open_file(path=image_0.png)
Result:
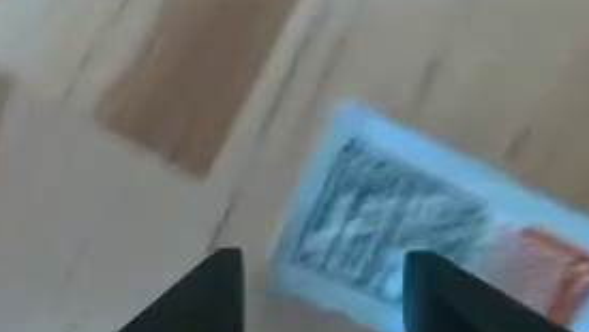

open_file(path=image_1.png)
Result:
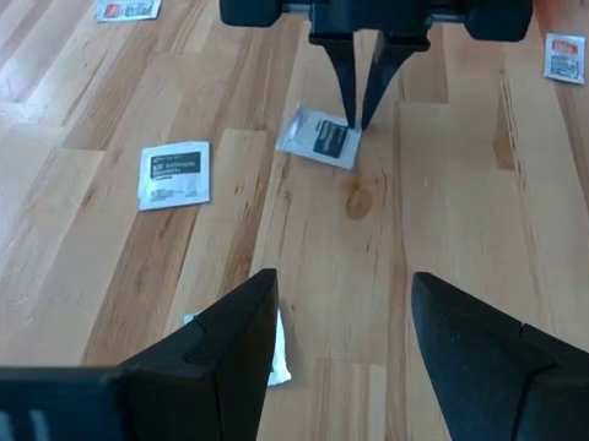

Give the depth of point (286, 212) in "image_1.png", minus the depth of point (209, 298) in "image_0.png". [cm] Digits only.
19.2
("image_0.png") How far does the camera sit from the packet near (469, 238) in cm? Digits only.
12.0
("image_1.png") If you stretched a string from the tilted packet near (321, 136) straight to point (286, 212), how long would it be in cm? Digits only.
7.2
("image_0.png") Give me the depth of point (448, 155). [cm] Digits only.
11.9
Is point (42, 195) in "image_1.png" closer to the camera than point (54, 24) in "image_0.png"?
no
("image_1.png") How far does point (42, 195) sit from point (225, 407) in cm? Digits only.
29.8
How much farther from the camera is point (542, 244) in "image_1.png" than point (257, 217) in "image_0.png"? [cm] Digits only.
13.2
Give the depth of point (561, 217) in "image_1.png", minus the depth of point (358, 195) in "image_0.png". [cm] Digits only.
14.0
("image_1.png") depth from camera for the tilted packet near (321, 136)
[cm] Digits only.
30.7
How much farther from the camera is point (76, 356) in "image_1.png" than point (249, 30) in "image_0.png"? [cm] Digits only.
12.1
